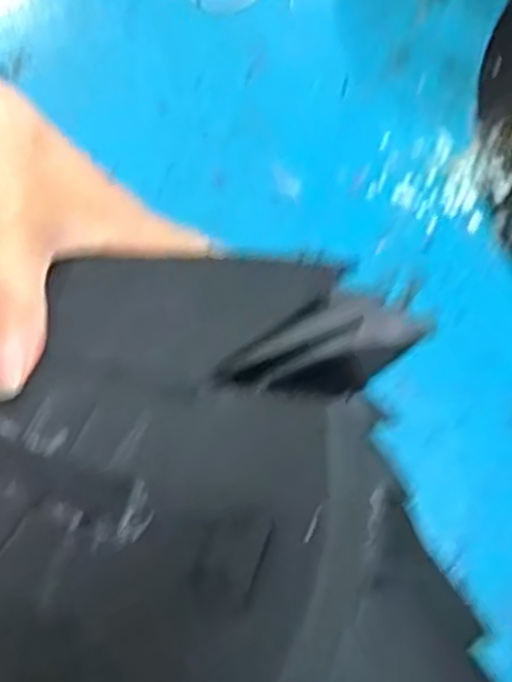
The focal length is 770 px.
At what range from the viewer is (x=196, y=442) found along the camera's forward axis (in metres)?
0.208

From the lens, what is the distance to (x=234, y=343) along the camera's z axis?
9.16 inches

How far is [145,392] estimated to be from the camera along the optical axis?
221mm

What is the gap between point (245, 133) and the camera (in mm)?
372

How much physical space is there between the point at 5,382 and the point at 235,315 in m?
0.072

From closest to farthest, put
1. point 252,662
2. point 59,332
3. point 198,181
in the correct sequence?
point 252,662
point 59,332
point 198,181

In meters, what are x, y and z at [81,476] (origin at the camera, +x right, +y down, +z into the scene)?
(-0.046, 0.035, 0.203)

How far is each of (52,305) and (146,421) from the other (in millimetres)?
54

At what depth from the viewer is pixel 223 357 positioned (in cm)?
22.9

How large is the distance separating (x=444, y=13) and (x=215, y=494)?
0.318 m

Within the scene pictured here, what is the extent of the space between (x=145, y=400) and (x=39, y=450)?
32 millimetres

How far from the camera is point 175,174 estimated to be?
362 millimetres

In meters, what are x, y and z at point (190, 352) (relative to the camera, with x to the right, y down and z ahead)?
(-0.020, 0.003, 0.231)

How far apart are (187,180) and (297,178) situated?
0.053 metres

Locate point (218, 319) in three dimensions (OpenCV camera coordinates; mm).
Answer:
(-12, -7, 239)

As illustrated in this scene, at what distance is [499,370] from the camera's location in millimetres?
342

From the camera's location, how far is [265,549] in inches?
7.35

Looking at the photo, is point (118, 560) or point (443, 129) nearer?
point (118, 560)

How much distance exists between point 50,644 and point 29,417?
59 mm

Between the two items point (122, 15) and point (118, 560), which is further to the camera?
point (122, 15)

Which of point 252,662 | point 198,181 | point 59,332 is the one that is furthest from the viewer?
point 198,181

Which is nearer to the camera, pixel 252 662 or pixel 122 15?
pixel 252 662

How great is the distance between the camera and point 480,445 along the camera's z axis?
0.332 m
